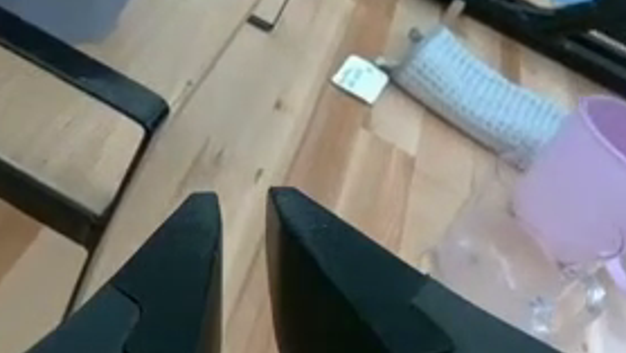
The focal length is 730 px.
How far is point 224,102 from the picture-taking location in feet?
1.64

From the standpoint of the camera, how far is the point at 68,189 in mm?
172

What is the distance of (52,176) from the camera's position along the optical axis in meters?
0.17

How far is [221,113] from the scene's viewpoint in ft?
1.60

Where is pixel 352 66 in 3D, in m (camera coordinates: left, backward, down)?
(-0.030, -0.618, -0.093)

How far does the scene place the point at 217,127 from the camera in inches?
18.76

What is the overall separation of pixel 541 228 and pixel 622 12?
0.16 meters

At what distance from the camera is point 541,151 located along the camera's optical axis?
0.62 meters

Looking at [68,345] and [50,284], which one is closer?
[68,345]

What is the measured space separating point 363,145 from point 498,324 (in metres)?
0.47

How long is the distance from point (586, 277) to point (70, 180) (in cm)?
45.3

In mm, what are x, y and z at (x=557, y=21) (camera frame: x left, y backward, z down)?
(-256, -829, -169)

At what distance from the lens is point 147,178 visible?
0.41m

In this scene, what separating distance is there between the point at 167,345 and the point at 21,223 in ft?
1.01

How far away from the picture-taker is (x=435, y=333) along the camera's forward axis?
0.223ft

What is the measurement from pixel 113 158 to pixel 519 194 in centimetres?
43.8

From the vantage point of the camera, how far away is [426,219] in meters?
0.52

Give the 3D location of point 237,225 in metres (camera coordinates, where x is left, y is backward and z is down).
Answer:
(0.045, -0.426, 0.028)
